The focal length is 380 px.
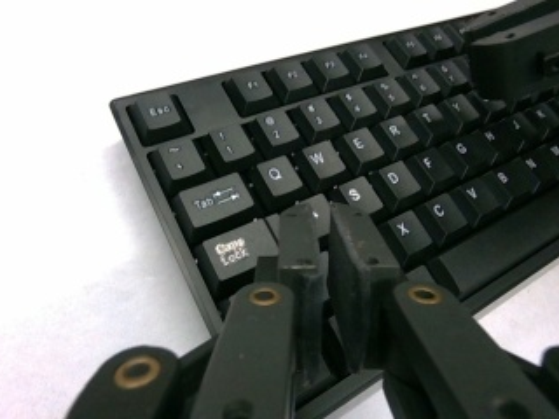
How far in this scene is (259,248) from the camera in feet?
0.40

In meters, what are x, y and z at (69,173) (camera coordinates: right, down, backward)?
(-0.079, -0.013, -0.144)

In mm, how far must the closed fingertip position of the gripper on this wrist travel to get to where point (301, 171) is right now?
37

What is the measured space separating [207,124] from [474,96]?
124mm

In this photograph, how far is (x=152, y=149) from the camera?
0.441 ft

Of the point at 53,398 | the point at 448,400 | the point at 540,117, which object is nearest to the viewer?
the point at 448,400

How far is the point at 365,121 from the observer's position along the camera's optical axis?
156mm

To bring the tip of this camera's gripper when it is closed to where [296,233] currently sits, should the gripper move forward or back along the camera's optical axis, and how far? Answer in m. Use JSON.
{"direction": "back", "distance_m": 0.025}

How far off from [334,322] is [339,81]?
0.11m

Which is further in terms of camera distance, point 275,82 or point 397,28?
point 397,28

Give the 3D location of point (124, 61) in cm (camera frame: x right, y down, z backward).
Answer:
(-7.1, -6.8, -17.5)

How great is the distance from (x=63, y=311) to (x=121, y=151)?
6.4 cm

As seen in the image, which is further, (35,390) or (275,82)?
(275,82)

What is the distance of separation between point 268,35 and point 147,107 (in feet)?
0.31

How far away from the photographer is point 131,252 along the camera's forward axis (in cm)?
13.5

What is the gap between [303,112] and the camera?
5.89 inches

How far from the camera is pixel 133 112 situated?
0.14m

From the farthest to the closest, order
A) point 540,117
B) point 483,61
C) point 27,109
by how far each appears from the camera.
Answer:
1. point 540,117
2. point 27,109
3. point 483,61

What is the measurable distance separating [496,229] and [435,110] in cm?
5.7

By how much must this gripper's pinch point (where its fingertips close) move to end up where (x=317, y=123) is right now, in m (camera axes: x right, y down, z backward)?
(0.002, -0.041, -0.035)

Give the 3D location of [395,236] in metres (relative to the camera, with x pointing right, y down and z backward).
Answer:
(0.041, 0.010, -0.133)

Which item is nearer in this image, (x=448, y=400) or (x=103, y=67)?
(x=448, y=400)

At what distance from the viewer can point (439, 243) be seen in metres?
0.14

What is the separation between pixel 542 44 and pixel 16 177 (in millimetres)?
187

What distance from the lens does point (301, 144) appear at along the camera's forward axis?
5.74 inches

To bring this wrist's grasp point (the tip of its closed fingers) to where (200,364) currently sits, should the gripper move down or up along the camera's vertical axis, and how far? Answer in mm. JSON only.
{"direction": "down", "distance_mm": 19}

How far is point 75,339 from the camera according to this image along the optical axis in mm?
118
